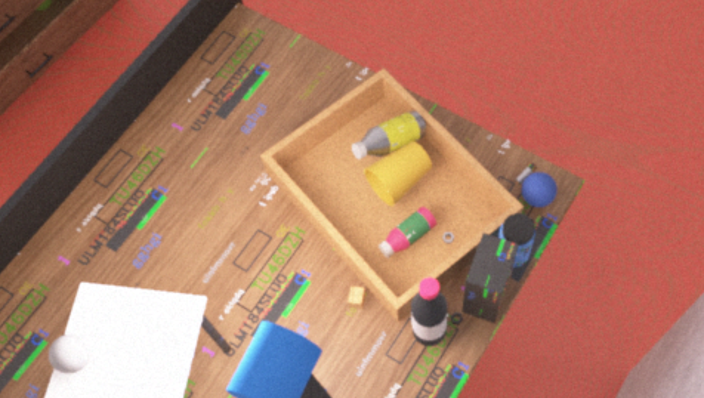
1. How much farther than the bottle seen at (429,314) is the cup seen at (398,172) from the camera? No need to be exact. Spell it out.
Twenty-one centimetres.
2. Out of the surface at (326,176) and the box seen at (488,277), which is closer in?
The box seen at (488,277).
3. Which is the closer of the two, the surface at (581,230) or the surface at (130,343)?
The surface at (130,343).
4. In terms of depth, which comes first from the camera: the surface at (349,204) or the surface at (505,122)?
The surface at (349,204).
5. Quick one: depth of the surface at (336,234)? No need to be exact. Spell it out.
One hundred forty-four centimetres.
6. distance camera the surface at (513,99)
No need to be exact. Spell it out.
Two hundred sixty-nine centimetres.
